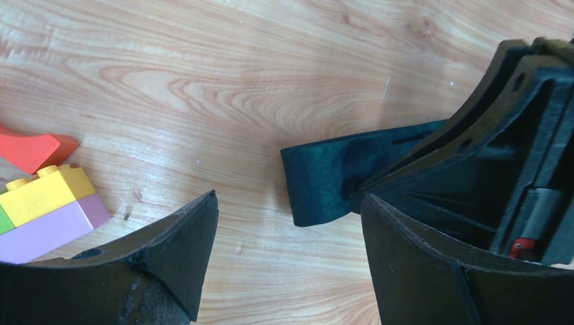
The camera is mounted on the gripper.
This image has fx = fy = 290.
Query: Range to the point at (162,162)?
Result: 20.4 cm
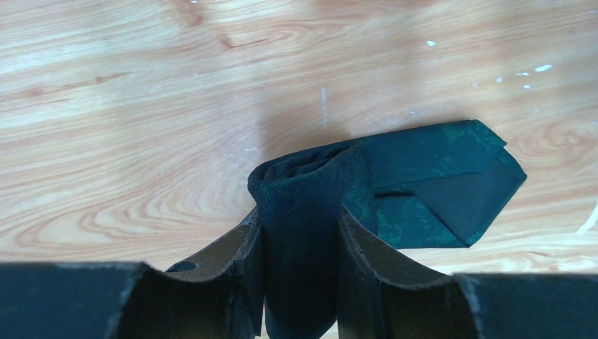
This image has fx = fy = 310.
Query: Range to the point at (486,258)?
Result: 20.7 cm
